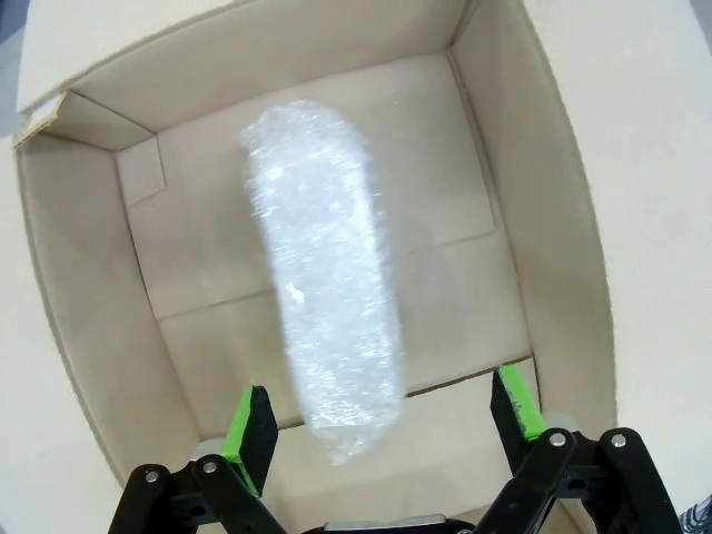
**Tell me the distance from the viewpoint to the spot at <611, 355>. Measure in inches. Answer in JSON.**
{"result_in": 6.2}

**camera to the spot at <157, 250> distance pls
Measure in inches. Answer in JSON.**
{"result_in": 9.9}

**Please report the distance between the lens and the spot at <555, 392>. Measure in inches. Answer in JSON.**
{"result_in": 9.0}

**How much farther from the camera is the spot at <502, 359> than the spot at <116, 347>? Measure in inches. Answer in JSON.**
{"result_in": 2.2}

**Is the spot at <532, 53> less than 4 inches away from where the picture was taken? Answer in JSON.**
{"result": false}

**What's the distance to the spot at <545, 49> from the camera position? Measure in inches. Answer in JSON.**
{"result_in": 5.4}

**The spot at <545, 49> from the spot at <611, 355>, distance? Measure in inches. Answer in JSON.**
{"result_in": 5.5}

